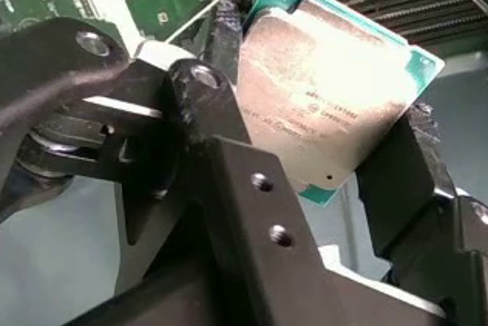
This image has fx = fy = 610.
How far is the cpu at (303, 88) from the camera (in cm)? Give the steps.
True size ≈ 3.9 cm
Opposite edges: (239, 52), (383, 133)
Apparent size = √((383 - 239)² + (133 - 52)²) = 165 px
Distance = focal length × true size / apparent size = 610 × 3.9 / 165 = 14.4 cm
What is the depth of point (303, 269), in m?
0.077
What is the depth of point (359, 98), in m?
0.142
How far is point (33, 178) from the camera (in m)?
0.109
